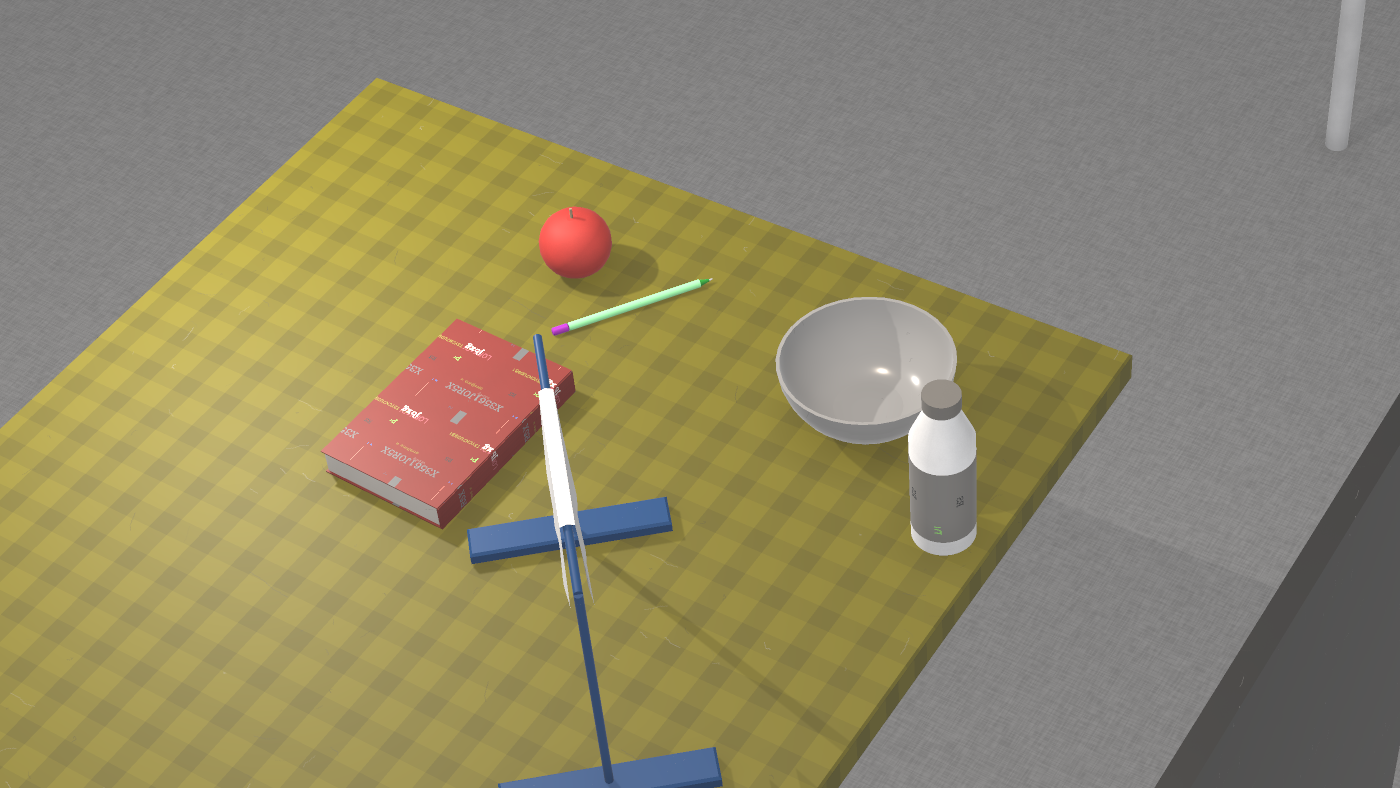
Relative to the camera, the bowl at x=863, y=367 sits at a depth of 2.22m.
The depth of the book at x=446, y=423 is 2.18m.
The camera sees the pen at x=628, y=306 at a depth of 2.29m.
Seen from the camera, the bottle at x=942, y=472 lies at a depth of 2.01m.
For the spot at x=857, y=240 versus the spot at x=619, y=546, closer to the camera is the spot at x=619, y=546.
Of the spot at x=459, y=228 and the spot at x=1046, y=505, the one farther from the camera is the spot at x=1046, y=505.
The camera sees the spot at x=965, y=481 at a depth of 2.02m.
From the bottle at x=942, y=472 to the bowl at x=863, y=367 it is 0.23m.
